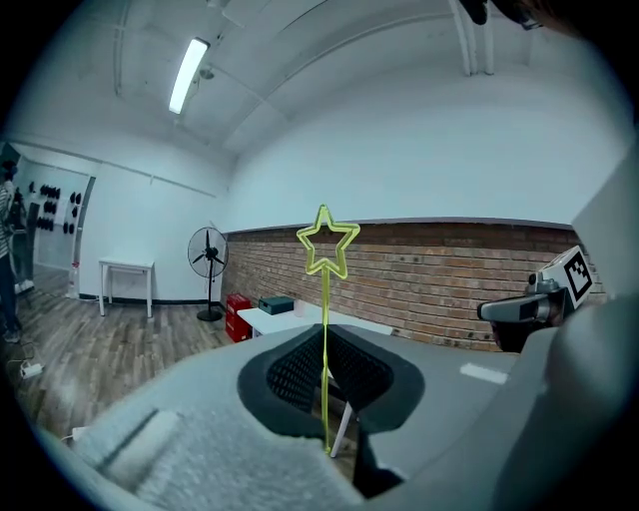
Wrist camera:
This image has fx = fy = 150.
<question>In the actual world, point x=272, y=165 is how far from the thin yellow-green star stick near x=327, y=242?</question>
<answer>My estimate is 1339 mm.</answer>
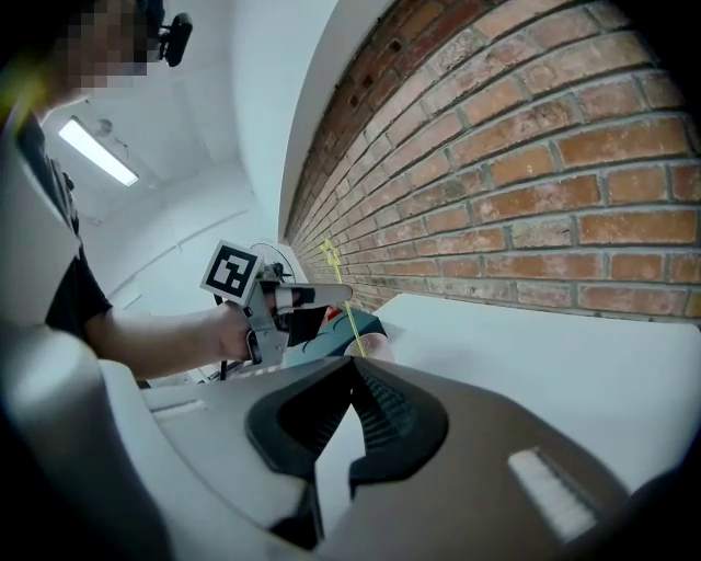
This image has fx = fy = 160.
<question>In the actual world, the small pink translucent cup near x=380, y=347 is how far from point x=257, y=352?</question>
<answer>My estimate is 181 mm.</answer>
